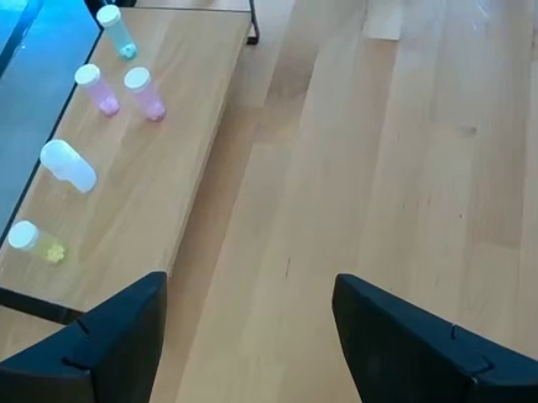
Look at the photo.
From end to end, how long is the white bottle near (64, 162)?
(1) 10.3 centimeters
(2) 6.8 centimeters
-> 2
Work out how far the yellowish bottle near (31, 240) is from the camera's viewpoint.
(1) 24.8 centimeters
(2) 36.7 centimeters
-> 2
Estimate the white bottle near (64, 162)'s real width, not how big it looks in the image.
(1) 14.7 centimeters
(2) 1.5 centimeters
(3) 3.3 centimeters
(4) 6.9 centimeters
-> 3
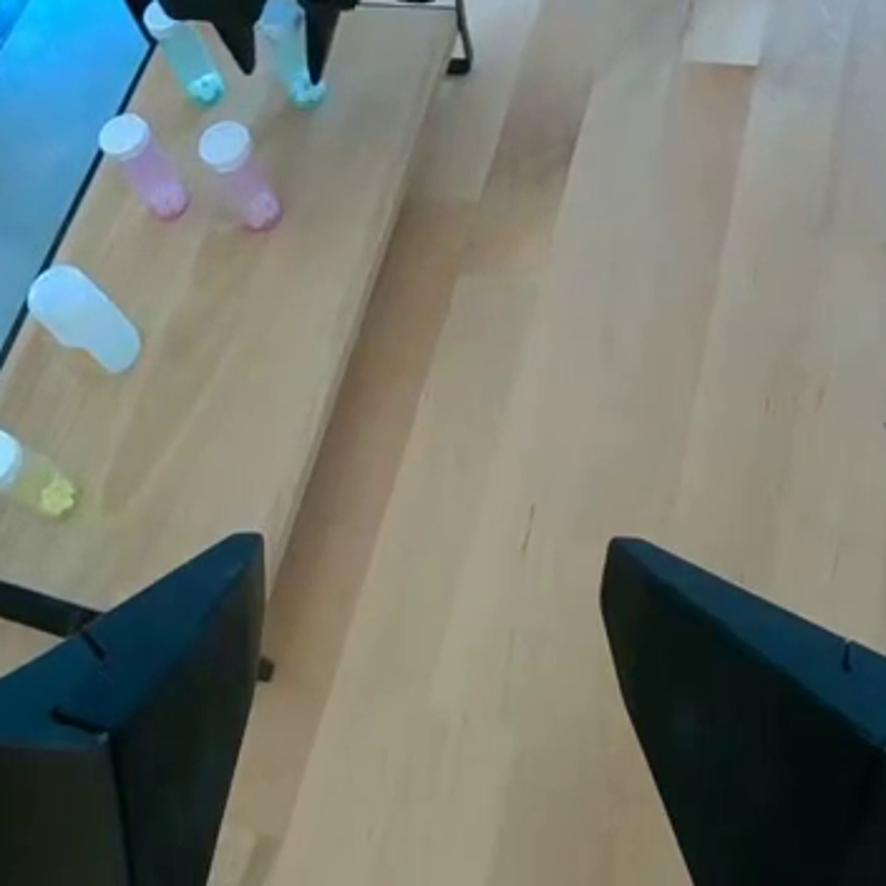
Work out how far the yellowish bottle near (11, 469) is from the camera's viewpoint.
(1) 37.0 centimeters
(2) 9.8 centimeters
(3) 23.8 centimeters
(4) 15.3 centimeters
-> 1
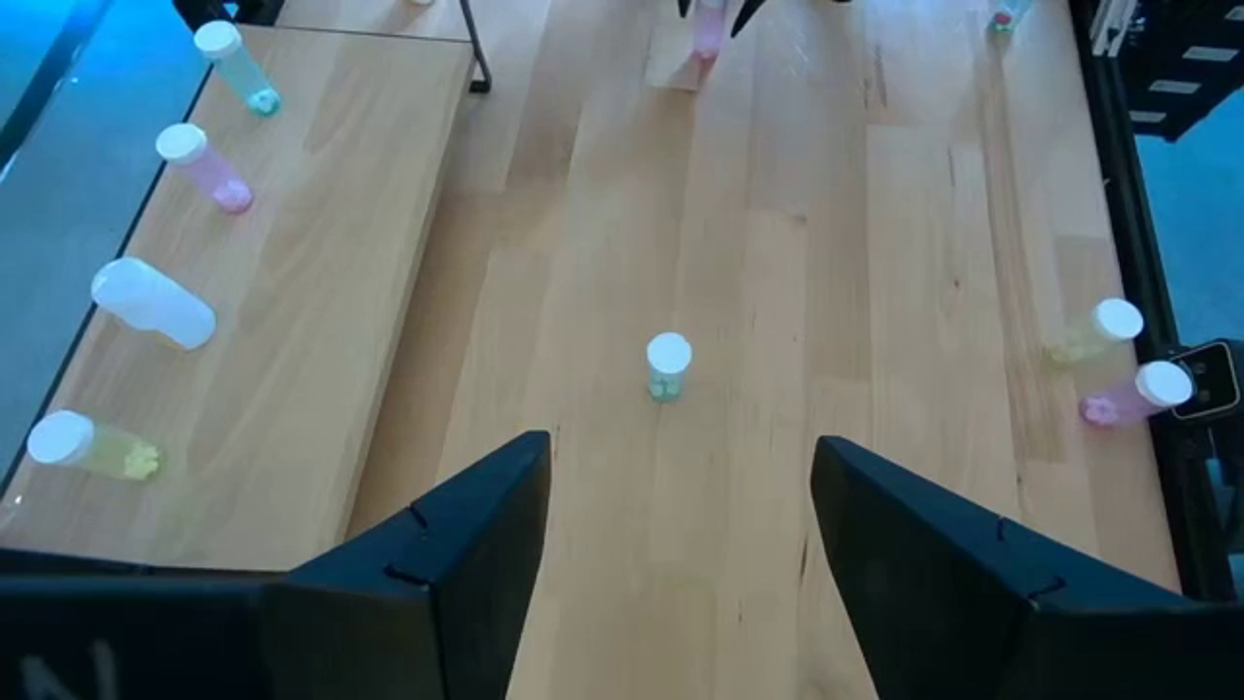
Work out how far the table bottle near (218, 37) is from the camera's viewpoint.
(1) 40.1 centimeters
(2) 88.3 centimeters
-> 1
